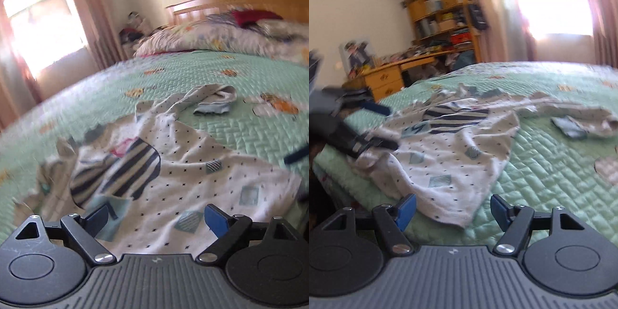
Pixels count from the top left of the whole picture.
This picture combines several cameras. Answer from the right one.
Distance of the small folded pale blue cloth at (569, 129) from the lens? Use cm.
27.3 cm.

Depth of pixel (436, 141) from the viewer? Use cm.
32.1 cm.

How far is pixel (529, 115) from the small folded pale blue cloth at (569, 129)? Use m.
0.101 m.

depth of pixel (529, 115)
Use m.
0.355 m.

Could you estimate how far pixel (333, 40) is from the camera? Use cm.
124.8 cm.

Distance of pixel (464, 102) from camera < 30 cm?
No.

